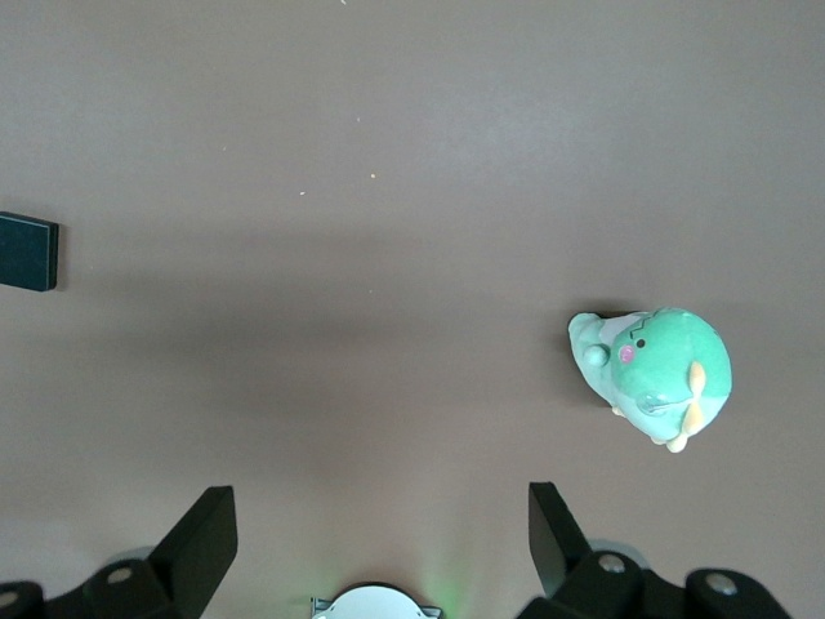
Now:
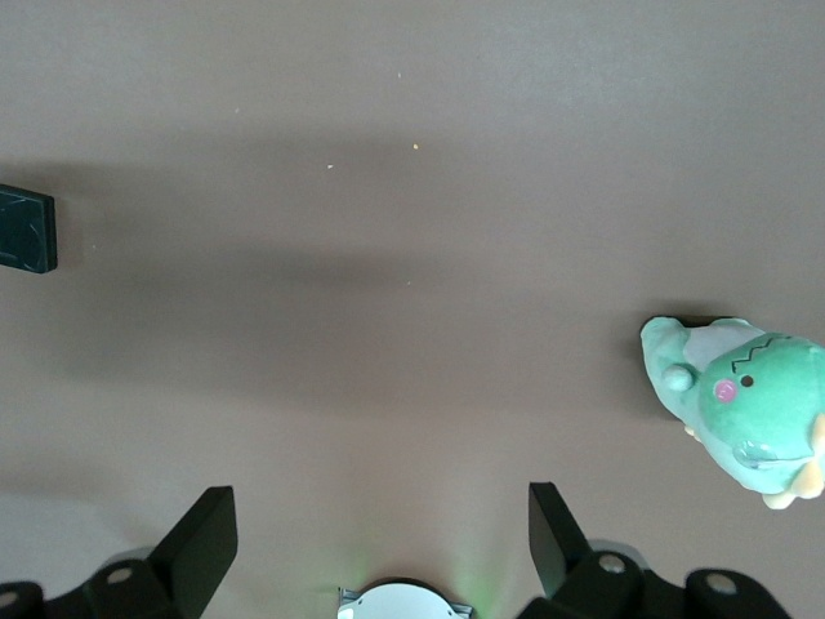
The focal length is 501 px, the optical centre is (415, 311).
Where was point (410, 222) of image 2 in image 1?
[370, 238]
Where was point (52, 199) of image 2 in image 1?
[57, 225]
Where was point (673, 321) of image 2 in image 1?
[592, 315]
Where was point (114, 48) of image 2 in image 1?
[123, 100]
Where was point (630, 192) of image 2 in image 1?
[548, 209]
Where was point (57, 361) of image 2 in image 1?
[48, 377]
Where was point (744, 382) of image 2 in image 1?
[638, 344]
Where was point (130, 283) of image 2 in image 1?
[123, 299]
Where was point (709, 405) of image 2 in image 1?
[616, 368]
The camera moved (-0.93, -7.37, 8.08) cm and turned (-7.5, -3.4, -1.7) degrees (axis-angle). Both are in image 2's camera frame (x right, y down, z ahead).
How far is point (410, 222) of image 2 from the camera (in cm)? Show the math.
In image 1: (370, 238)
Lens distortion: small
With the camera's turn undone = (370, 238) rotated by (7.5, 3.4, 1.7) degrees = (402, 169)
Shift in y = 169 - 222 = -53 px
Pixels from centre = 169 - 311 = -142 px
Depth = (focal length * move down - pixels from centre * move ahead) / shift = (501 * (-7.37) - (-142) * 8.08) / (-53) = (-3692.37 - (-1147.36)) / (-53) = -2545.01 / (-53) = 48.0 cm
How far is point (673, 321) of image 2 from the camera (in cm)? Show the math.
In image 1: (592, 315)
Lens distortion: small
With the camera's turn undone = (592, 315) rotated by (7.5, 3.4, 1.7) degrees = (628, 254)
Shift in y = 254 - 321 = -67 px
Pixels from centre = 254 - 311 = -57 px
Depth = (focal length * move down - pixels from centre * move ahead) / shift = (501 * (-7.37) - (-57) * 8.08) / (-67) = (-3692.37 - (-460.56)) / (-67) = -3231.81 / (-67) = 48.2 cm
